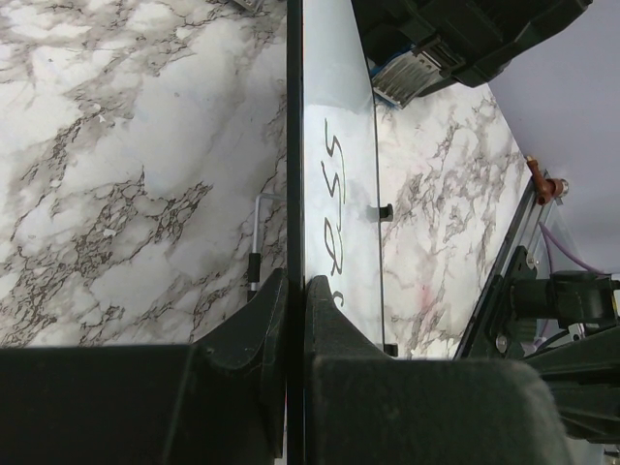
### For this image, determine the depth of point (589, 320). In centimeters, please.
Around 50.1 cm

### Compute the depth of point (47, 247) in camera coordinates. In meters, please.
Around 0.252 m

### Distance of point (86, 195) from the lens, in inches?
Around 10.6 in

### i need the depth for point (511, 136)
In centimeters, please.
Around 70.5 cm

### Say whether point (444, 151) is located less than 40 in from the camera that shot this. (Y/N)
Y

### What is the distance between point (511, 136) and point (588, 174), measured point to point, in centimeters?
Around 17.5 cm

